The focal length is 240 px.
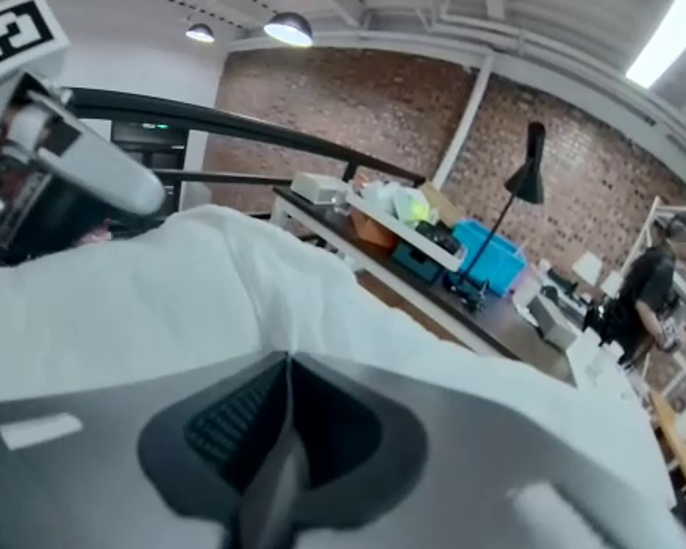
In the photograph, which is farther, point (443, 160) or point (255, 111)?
point (255, 111)

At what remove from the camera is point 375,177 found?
2.854 m

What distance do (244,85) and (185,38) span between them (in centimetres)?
180.0

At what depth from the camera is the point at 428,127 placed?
7.859 feet

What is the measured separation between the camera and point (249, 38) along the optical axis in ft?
11.254

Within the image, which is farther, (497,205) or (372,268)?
(497,205)

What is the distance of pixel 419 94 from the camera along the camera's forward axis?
91.23 inches

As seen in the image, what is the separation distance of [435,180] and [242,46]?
16.706 ft

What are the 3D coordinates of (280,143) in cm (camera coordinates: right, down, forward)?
(-23.4, -52.2, 82.1)

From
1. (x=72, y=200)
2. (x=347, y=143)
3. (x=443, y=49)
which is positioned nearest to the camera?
(x=72, y=200)

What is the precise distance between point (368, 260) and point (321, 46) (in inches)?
156.43

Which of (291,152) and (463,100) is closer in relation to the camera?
(463,100)

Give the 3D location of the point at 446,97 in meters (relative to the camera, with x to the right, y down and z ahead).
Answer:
(1.261, -1.899, 2.192)

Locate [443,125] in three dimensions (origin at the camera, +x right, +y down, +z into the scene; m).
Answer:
(1.192, -1.594, 2.313)

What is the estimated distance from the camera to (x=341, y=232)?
75.5 cm

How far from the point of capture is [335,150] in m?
1.103

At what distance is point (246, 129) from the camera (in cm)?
66.1

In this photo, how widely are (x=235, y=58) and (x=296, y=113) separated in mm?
2892

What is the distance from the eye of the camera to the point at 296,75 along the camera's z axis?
3.054m

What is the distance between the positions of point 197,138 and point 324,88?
3997mm

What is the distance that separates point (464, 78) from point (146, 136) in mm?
6196

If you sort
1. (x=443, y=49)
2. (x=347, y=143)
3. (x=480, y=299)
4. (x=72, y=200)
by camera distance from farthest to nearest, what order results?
(x=347, y=143) → (x=443, y=49) → (x=480, y=299) → (x=72, y=200)

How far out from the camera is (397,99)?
2.457 m
